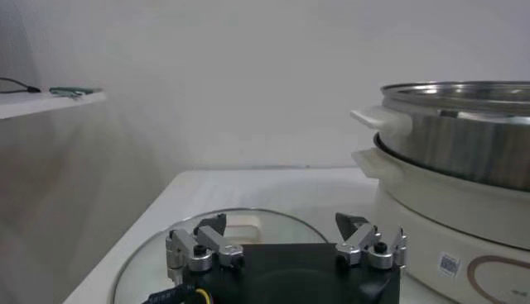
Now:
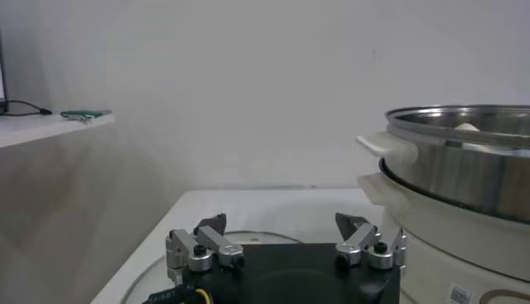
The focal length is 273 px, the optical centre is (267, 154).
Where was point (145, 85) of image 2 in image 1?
[137, 63]
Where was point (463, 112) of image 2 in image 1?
[458, 89]
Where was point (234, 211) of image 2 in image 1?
[230, 191]
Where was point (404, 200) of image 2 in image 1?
[398, 172]
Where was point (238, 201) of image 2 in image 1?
[234, 180]
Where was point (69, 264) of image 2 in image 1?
[66, 245]
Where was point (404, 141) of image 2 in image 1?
[399, 113]
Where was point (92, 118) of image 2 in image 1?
[82, 95]
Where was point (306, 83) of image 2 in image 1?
[302, 60]
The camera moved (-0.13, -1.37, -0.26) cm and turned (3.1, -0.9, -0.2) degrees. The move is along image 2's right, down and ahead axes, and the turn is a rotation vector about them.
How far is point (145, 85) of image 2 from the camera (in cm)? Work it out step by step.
In image 1: (137, 63)
Lens distortion: small
Without the rotation = (137, 63) rotated by (-3.1, 0.9, 0.2) degrees = (145, 79)
Disparity in y = 79 − 85 = -6 px, too small to triangulate
Depth ≈ 65.6 cm
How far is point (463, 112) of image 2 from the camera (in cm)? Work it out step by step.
In image 1: (458, 89)
Lens distortion: small
Without the rotation = (458, 89) rotated by (-3.1, 0.9, 0.2) degrees = (462, 104)
Disparity in y = 104 − 112 = -8 px, too small to triangulate
Depth ≈ 43.2 cm
